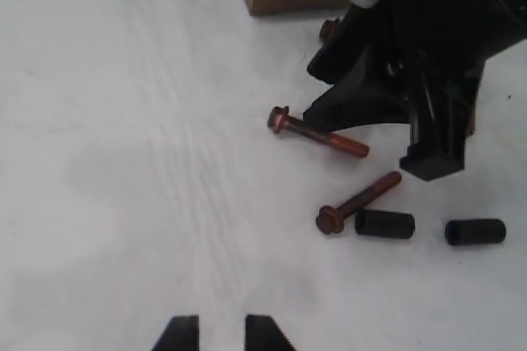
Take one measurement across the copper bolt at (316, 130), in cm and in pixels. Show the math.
Real span: about 7.3 cm
Edge pixels: (269, 116), (367, 145)
Apparent span = sqrt((367 - 269)^2 + (145 - 116)^2) = 102 px
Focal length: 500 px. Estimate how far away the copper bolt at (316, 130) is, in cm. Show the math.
Distance from the camera = focal length * real span / apparent span = 500 * 7.3 / 102 = 35.8 cm
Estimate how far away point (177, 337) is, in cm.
10.2
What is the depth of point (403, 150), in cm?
36.5
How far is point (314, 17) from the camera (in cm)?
39.6
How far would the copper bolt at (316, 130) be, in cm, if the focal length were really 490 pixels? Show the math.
Distance from the camera = focal length * real span / apparent span = 490 * 7.3 / 102 = 35.1 cm
